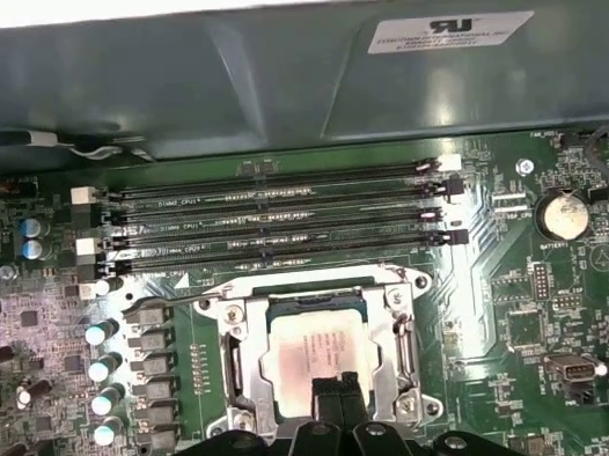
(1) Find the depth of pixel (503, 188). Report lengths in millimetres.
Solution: I'd say 201 millimetres.
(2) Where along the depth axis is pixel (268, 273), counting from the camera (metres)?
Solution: Its depth is about 0.197 metres.
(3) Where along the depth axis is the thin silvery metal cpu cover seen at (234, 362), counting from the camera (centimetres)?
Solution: Its depth is about 19.4 centimetres.
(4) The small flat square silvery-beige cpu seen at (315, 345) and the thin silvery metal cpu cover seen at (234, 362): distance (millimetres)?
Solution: About 35 millimetres apart.
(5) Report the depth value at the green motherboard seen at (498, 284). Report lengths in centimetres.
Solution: The green motherboard seen at (498, 284) sits about 20.1 centimetres away.
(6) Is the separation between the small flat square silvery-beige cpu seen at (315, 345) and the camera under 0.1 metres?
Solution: No.
